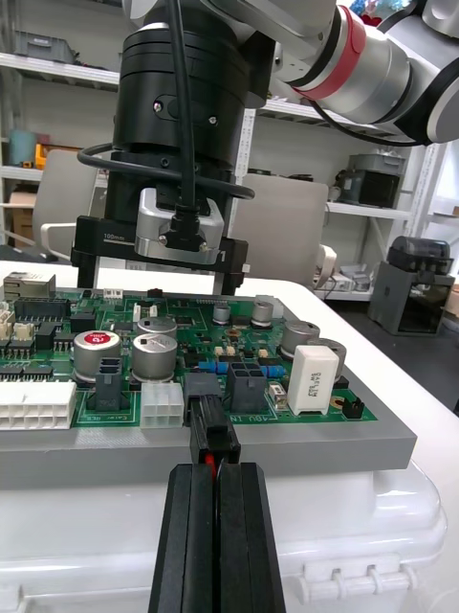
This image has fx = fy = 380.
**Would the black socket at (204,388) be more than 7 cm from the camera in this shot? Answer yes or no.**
Yes

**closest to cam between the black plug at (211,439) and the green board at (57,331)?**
The black plug

